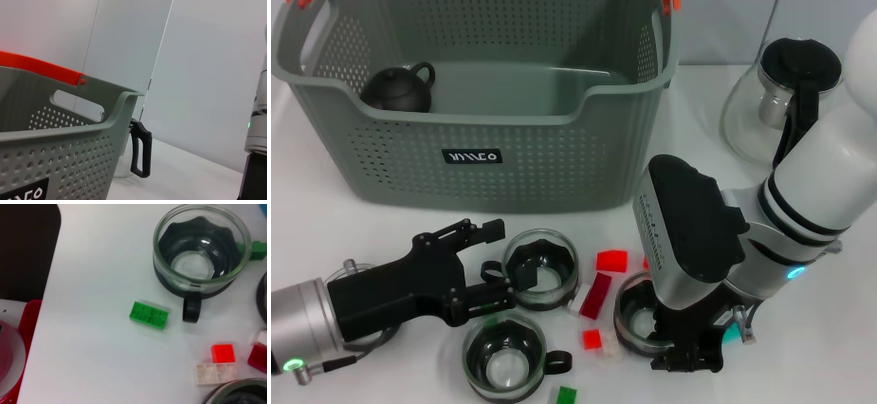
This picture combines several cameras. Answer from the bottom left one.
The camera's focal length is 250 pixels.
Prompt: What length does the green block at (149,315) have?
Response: I'd put the green block at (149,315) at 0.032 m.

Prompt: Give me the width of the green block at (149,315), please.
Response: Maybe 0.017 m.

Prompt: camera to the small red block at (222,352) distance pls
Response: The camera is 0.209 m from the small red block at (222,352).

